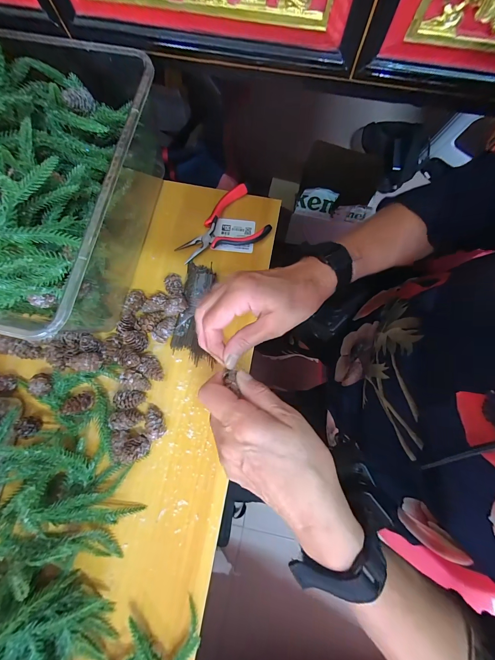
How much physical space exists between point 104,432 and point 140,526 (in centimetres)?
11.3

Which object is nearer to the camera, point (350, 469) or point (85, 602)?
point (350, 469)

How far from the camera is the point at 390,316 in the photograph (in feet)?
1.054

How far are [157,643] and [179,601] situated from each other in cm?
3.8

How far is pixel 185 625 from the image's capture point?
312 millimetres

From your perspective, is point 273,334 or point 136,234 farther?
point 136,234

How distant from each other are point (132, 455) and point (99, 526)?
0.089 metres

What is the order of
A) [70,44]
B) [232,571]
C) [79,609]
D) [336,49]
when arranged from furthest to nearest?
1. [232,571]
2. [79,609]
3. [70,44]
4. [336,49]

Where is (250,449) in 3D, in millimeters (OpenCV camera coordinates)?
(2, 85, 206)

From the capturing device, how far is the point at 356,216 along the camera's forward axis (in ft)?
2.044

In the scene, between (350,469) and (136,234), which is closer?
(350,469)

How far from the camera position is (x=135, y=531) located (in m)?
0.326

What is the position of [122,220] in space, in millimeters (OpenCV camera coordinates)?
(-156, -139, 328)

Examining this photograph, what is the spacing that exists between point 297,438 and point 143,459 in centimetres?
21.3

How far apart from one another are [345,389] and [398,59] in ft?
1.122

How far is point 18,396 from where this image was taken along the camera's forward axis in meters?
0.340

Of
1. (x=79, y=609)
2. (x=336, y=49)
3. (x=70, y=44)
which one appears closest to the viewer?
(x=336, y=49)

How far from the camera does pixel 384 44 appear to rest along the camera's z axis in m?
0.218

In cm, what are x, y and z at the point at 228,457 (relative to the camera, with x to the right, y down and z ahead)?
(-1.4, 9.5, 21.6)

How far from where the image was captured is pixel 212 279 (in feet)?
1.147

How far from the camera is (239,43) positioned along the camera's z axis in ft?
0.767

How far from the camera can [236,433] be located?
20.9 cm

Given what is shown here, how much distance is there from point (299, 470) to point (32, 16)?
18.77 inches
